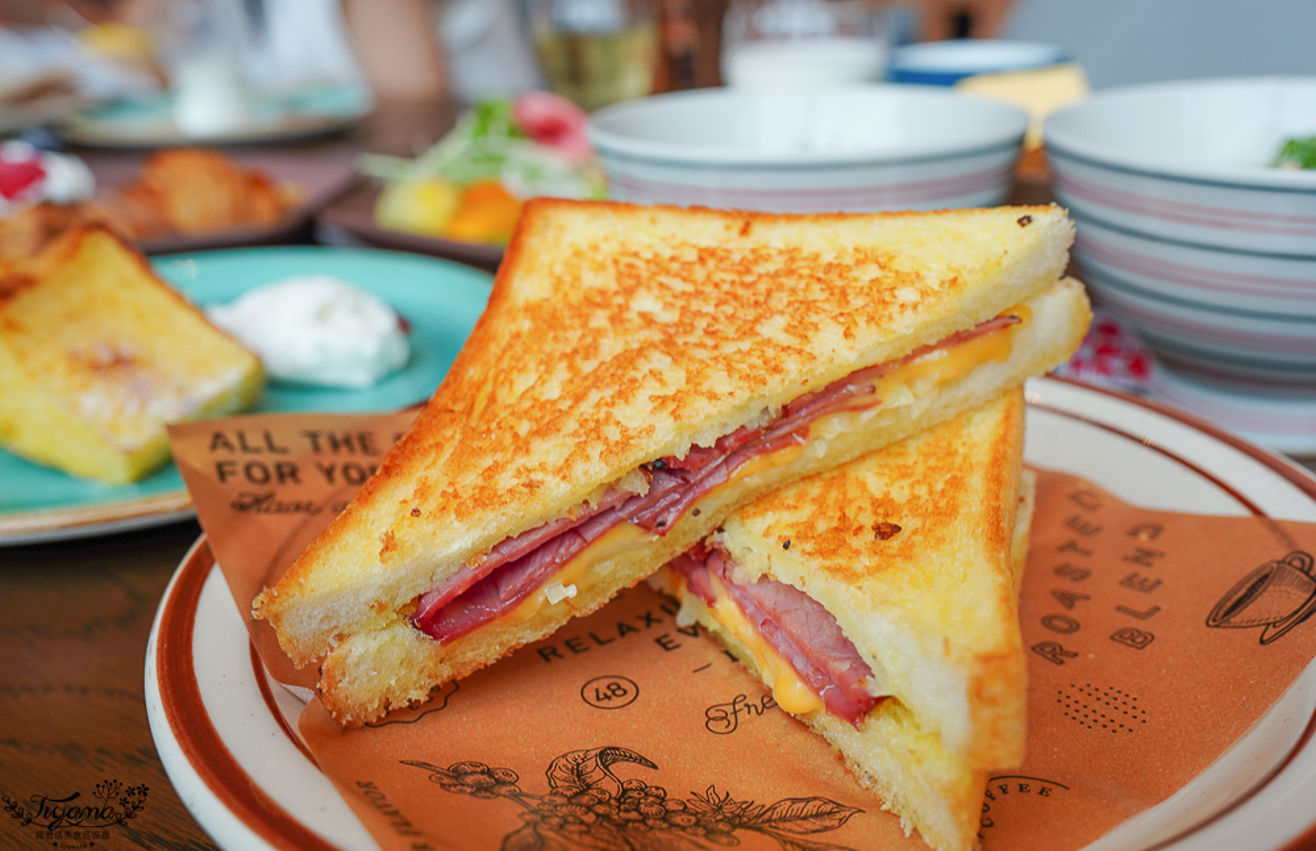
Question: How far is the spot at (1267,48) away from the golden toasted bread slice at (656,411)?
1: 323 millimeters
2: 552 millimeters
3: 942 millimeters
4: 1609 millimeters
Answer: 2: 552 millimeters

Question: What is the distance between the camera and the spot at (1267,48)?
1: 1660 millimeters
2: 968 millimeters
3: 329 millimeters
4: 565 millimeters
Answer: 4: 565 millimeters

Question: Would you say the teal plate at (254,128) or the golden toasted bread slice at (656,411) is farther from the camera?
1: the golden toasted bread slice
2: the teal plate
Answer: 2: the teal plate

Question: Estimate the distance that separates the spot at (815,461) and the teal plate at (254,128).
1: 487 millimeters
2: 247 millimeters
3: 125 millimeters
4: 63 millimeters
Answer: 1: 487 millimeters

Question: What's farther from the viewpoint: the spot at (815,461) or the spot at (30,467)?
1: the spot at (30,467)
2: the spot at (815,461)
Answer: 1: the spot at (30,467)

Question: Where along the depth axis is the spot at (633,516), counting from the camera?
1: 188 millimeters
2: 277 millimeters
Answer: 1: 188 millimeters

